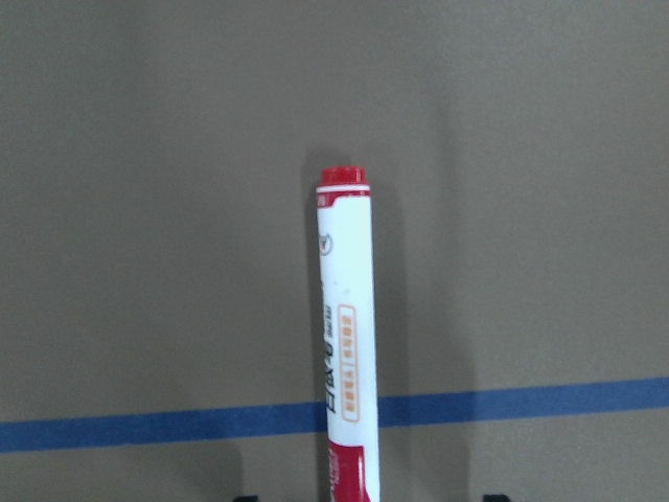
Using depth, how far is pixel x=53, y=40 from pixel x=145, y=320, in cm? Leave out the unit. 8.7
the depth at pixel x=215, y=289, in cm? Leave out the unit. 14.9
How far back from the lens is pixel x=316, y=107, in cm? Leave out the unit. 14.5
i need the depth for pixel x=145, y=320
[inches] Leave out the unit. 5.9
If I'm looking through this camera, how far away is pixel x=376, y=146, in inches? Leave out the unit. 5.7
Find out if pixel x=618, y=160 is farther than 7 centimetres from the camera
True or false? true
